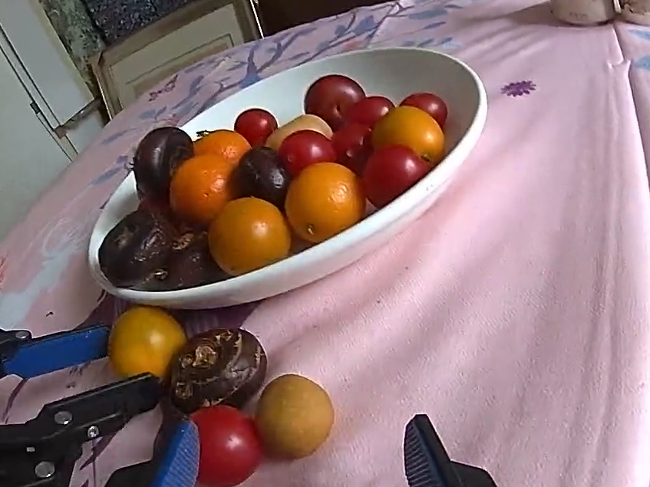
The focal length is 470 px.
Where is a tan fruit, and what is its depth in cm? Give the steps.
Position in the image: (292, 416)
Opposite edges: (281, 376), (307, 455)
Size in pixels = sqrt((307 - 281)**2 + (455 - 376)**2) = 83 px
True size ~ 2.8 cm
Distance from the camera = focal length * true size / size in pixels = 470 * 2.8 / 83 = 15.9 cm
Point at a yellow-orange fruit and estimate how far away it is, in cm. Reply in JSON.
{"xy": [145, 340], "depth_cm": 19.8}
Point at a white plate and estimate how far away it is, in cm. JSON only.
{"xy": [422, 80], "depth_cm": 27.8}
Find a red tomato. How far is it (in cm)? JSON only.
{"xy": [226, 445], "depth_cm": 15.1}
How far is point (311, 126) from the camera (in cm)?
25.0
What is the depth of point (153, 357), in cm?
19.7
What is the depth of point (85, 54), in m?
1.386
